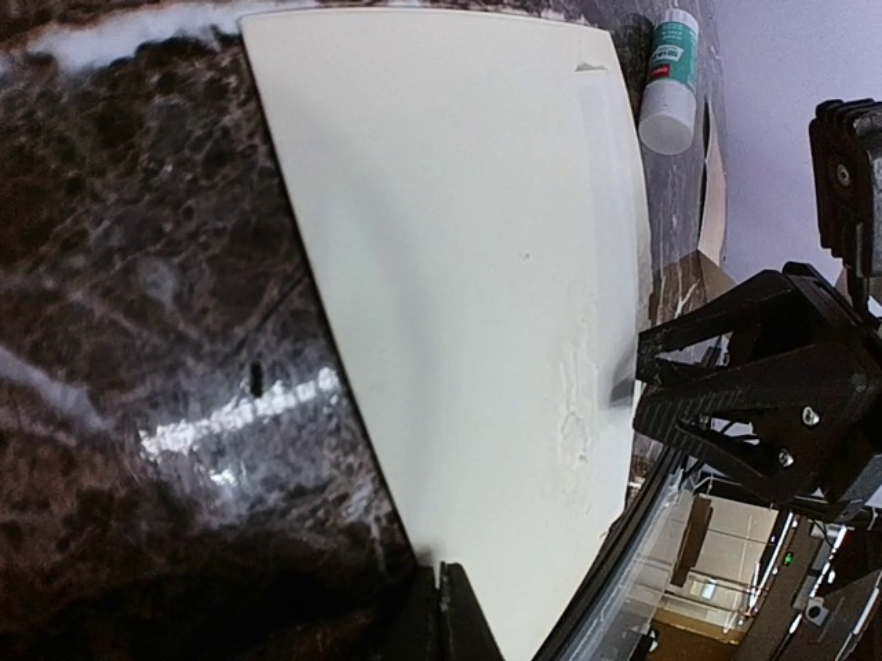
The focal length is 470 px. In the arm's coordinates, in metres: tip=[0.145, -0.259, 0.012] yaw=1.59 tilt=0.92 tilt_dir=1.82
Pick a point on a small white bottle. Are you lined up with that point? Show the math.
Small white bottle: pixel (666, 130)
Going straight down, the gripper lands at: (428, 577)
Gap right in the image: about 0.135 m
Gap up in the image: about 0.112 m
Image right, in the arm's axes = (cos(yaw), sin(yaw)) = (cos(1.59), sin(1.59)) = (-0.019, 1.000)
Image up, in the arm's axes = (-sin(yaw), cos(yaw)) = (-1.000, -0.019)
Move = gap right * image right + gap up * image up = 0.135 * (-0.019, 1.000) + 0.112 * (-1.000, -0.019) = (-0.115, 0.133) m
New position = tip + move = (0.145, -0.259) + (-0.115, 0.133) = (0.030, -0.126) m
Distance to move = sqrt((-0.115)^2 + 0.133^2) = 0.176 m
Lined up (within 0.02 m)? 0.176 >= 0.02, so no
